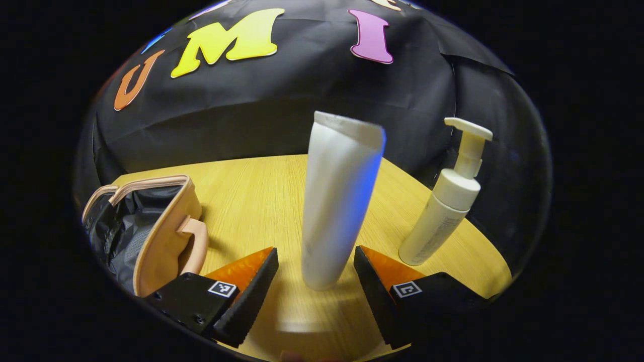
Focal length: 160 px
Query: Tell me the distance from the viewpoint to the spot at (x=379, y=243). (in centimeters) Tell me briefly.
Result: The spot at (x=379, y=243) sits about 18 cm away.
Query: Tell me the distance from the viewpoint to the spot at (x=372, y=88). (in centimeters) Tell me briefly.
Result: The spot at (x=372, y=88) sits about 39 cm away.
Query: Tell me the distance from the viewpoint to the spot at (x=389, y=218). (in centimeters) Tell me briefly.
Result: The spot at (x=389, y=218) sits about 23 cm away.
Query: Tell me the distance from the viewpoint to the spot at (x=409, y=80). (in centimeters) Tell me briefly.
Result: The spot at (x=409, y=80) sits about 39 cm away.
